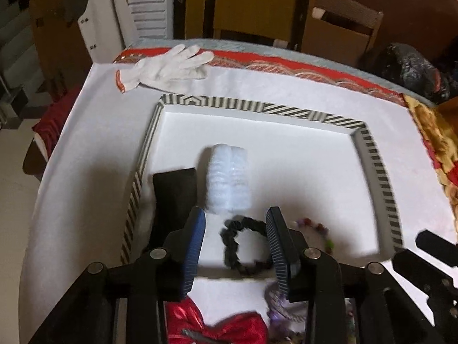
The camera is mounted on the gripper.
How far should the jaws open to grab the fluffy white rolled cloth? (in centimeters)
5 cm.
Measure the fluffy white rolled cloth for me, longest side. (in centimeters)
8 cm.
How far does the camera sit from the fluffy white rolled cloth? (in centimeters)
22 cm.
